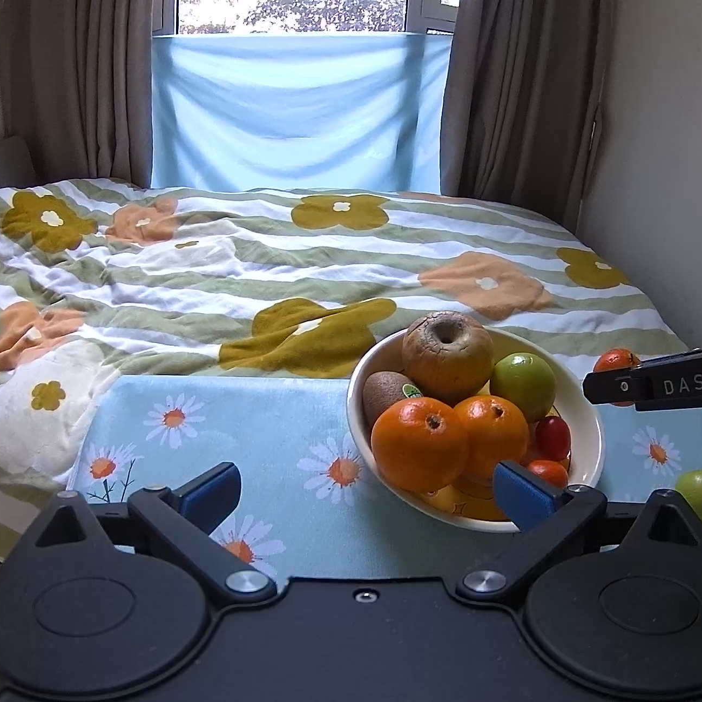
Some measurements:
**Which one, the green apple at (524, 386) or the kiwi, is not the leftmost of the two?**
the green apple

**A box must be placed so both the kiwi and the green apple at (524, 386) are to its left in the image. Which one should it sit just beside, the kiwi or the green apple at (524, 386)?**
the green apple

